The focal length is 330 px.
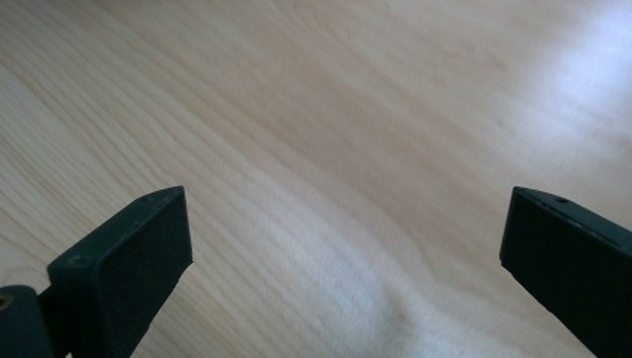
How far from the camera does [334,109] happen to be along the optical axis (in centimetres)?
19.3

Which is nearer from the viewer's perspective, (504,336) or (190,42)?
(504,336)

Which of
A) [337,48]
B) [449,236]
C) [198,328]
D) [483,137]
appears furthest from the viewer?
[337,48]

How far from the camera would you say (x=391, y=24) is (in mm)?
239

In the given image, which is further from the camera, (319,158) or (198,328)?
(319,158)

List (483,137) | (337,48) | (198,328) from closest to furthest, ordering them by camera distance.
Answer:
(198,328), (483,137), (337,48)

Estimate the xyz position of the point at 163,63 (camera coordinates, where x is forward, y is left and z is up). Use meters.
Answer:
(0.206, 0.097, 0.073)

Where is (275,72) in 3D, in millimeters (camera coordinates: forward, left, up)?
(206, 26, 68)

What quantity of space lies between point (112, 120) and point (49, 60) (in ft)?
0.229

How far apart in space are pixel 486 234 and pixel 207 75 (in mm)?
183

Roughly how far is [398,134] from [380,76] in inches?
1.84

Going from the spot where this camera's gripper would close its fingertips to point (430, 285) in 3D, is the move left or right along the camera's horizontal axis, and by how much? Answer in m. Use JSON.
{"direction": "right", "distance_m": 0.043}

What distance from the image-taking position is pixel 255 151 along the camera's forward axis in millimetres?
176

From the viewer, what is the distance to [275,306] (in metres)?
0.138

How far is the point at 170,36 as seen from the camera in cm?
21.9

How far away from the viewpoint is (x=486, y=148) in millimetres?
185

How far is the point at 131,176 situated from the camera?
6.44 inches

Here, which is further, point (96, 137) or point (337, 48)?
point (337, 48)

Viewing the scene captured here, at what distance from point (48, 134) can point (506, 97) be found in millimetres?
270

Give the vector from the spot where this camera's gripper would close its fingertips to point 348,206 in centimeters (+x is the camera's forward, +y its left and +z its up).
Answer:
(5.0, -0.7, -0.7)

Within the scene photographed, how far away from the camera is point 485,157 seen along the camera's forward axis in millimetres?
182

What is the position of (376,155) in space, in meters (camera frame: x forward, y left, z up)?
(0.179, -0.034, 0.012)

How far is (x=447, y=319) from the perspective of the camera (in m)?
0.138

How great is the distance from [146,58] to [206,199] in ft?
0.370

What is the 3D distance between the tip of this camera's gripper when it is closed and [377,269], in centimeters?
5.4

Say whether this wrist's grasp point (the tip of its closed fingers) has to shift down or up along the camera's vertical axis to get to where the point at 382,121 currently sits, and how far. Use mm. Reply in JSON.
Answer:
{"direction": "up", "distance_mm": 40}

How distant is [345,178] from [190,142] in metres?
0.086
